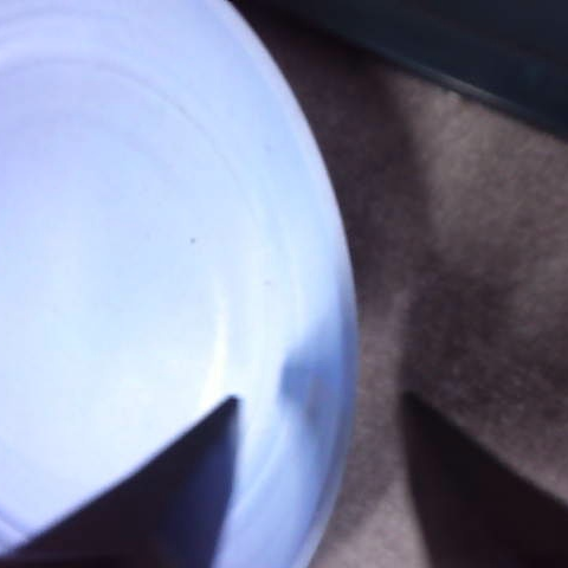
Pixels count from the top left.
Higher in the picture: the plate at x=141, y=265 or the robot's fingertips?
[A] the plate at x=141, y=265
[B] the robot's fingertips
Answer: A
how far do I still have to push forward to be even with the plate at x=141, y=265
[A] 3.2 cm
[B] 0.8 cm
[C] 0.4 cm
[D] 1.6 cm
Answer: A
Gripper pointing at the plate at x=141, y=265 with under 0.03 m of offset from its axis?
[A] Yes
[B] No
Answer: B
